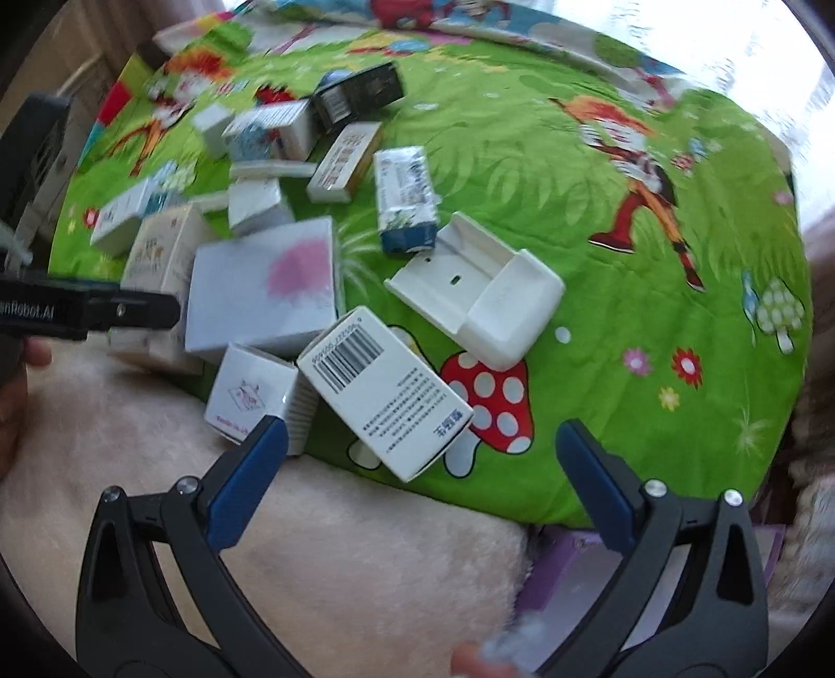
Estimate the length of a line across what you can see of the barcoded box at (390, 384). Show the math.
Actual size: about 4.0 cm
Endpoints: (348, 426), (419, 357)
Size in the image = sqrt((419 - 348)^2 + (426 - 357)^2) = 99 px
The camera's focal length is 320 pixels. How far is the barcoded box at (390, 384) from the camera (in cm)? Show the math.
Depth = focal length * actual size / size in the image = 320 * 4.0 / 99 = 12.9 cm
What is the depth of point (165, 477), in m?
0.093
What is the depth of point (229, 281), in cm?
14.7
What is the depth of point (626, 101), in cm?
28.8
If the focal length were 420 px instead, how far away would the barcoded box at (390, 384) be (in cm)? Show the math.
Depth = focal length * actual size / size in the image = 420 * 4.0 / 99 = 17.0 cm
